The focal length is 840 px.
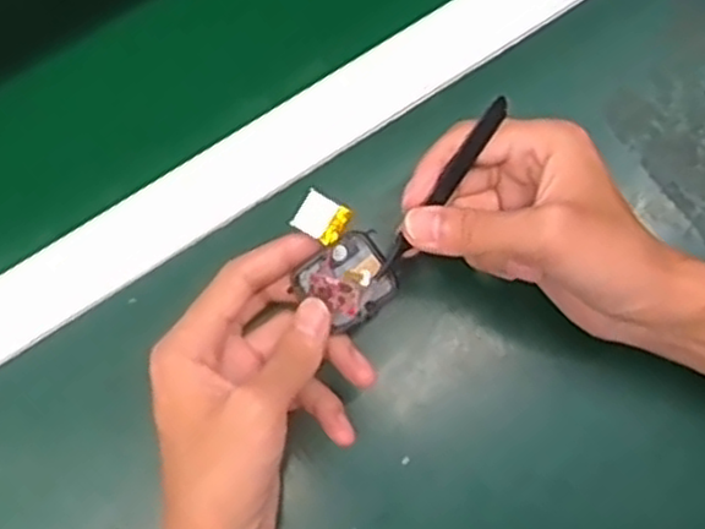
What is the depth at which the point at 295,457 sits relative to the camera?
0.427 meters

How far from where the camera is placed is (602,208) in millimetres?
373

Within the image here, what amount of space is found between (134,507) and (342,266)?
0.527 ft

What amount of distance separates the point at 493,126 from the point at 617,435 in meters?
0.172

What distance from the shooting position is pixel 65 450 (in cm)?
41.5

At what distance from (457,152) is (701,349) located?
147mm

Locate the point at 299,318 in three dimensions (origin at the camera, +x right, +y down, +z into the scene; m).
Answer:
(-0.024, 0.025, 0.379)

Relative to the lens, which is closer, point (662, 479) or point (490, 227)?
point (490, 227)

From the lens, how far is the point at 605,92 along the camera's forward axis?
470mm

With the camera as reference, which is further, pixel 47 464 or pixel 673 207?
pixel 673 207

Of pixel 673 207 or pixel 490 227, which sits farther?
pixel 673 207

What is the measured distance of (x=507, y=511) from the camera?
0.423 metres

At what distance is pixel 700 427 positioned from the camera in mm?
433

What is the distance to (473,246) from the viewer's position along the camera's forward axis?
369 mm

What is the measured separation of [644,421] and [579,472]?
0.141ft

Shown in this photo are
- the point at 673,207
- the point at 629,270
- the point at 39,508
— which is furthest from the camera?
the point at 673,207

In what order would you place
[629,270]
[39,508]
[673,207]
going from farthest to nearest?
1. [673,207]
2. [39,508]
3. [629,270]

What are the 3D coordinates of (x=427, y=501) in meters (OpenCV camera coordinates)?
(0.038, 0.119, 0.425)

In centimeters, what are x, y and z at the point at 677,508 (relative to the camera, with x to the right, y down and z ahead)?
(16.5, 12.4, 42.8)

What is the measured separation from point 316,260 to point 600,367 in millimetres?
165

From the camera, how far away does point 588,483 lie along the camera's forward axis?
0.429 meters

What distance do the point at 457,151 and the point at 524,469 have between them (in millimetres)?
167

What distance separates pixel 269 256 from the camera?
37.9 cm
